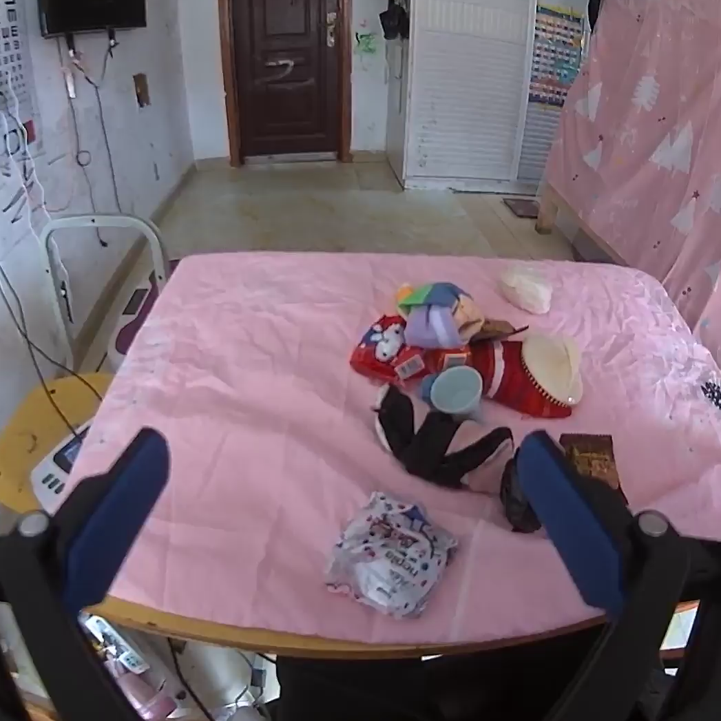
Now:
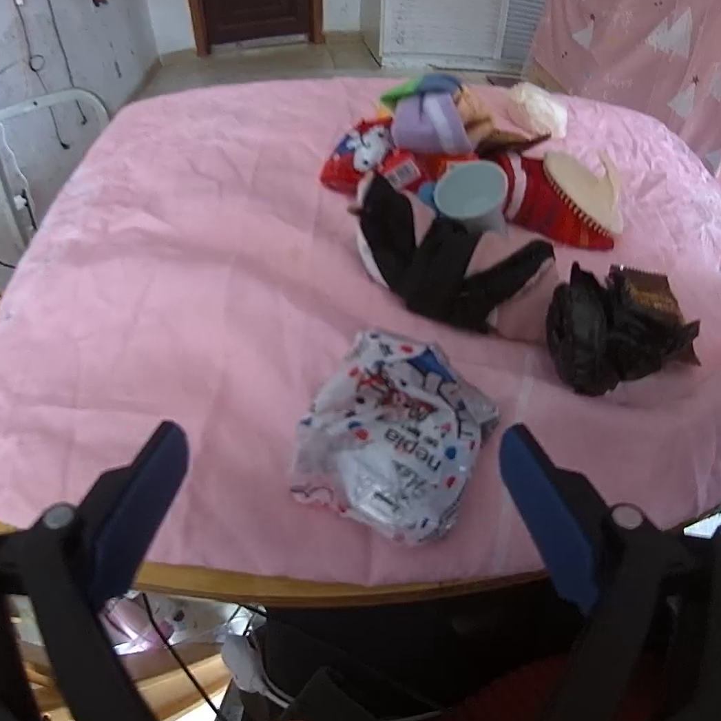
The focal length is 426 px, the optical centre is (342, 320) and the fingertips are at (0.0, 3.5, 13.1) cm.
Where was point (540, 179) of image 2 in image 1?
[516, 363]
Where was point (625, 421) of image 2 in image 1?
[546, 550]
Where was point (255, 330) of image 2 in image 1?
[303, 480]
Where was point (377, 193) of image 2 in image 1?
[390, 400]
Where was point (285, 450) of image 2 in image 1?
[322, 559]
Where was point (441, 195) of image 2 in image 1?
[435, 394]
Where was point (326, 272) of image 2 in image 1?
[351, 441]
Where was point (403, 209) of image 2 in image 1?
[406, 409]
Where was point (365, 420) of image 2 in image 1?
[374, 546]
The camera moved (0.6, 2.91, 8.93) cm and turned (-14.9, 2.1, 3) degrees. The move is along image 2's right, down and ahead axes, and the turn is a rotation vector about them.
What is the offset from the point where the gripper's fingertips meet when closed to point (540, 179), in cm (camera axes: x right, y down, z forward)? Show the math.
In image 1: (516, 363)
Lens distortion: too large to triangulate
Depth ≈ 21.6 cm
Right of the camera ≈ 11.4 cm
Down from the camera ≈ -8.1 cm
From the fingertips = (right, down, depth) − fingertips = (11.4, -8.1, 21.6) − (0.0, 3.5, 13.1) = (11.4, -11.6, 8.5) cm
Would the fingertips close on that exact spot? no
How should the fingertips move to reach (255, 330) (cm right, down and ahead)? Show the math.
In image 1: (303, 480)
Lens distortion: small
Corrected for the turn = (303, 480) rotated by (14.9, -2.1, -3) degrees = (295, 365)
Parallax in x = 295 − 255 = 40 px
Pixels from centre = 295 − 342 = -47 px
Depth = (focal length × move right − pixels from centre × move ahead) ÷ parallax = (426 × 0.6 − (-47) × 8.93) ÷ 40 = (255.6 − (-419.71)) ÷ 40 = 675.31 ÷ 40 = 16.9 cm
Right of the camera = (x − centre x) × depth ÷ focal length = (255 − 342) × 16.9 ÷ 426 = -3.5 cm
Down from the camera = (y − centre y) × depth ÷ focal length = (330 − 320) × 16.9 ÷ 426 = 0.4 cm
From the fingertips = (right, down, depth) − fingertips = (-3.5, 0.4, 16.9) − (0.0, 3.5, 13.1) = (-3.5, -3.1, 3.8) cm
Would the fingertips close on that exact spot? no
